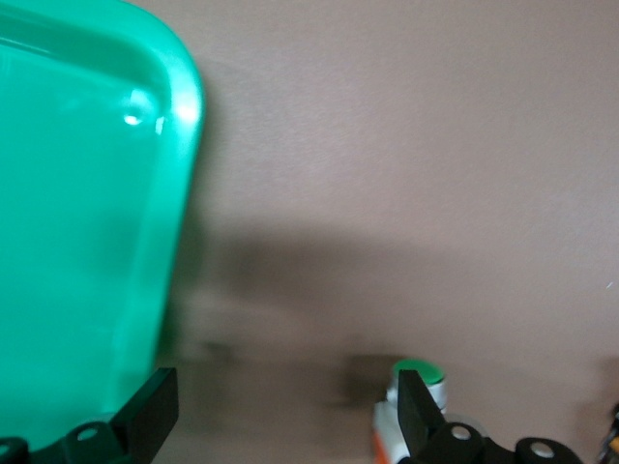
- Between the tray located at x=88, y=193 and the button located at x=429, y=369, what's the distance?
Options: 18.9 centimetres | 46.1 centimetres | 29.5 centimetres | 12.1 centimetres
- 18.9 centimetres
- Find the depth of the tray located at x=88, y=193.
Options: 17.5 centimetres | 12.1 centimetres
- 17.5 centimetres
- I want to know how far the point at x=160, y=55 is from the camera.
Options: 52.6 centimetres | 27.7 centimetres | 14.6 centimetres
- 14.6 centimetres
